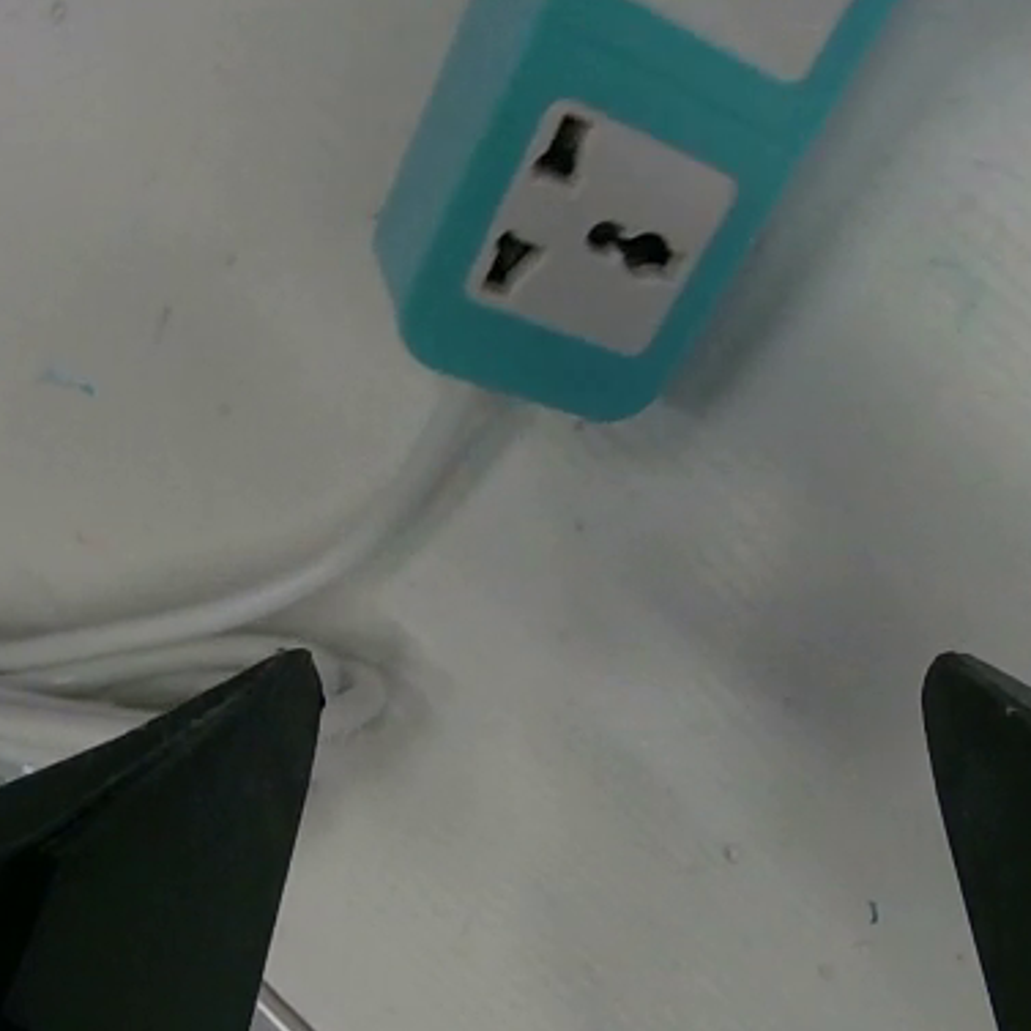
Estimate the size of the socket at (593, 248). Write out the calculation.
Actual size ≈ 3.2 cm
Edge pixels: (555, 329), (648, 134)
Size in pixels = sqrt((648 - 555)^2 + (329 - 134)^2) = 216 px
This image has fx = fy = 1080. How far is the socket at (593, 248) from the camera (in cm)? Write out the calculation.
Depth = focal length * actual size / size in pixels = 1080 * 3.2 / 216 = 16.0 cm
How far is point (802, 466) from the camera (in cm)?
20.7
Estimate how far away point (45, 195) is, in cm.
23.9
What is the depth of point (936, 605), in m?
0.206
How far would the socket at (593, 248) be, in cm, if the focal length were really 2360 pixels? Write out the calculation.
Depth = focal length * actual size / size in pixels = 2360 * 3.2 / 216 = 35.0 cm
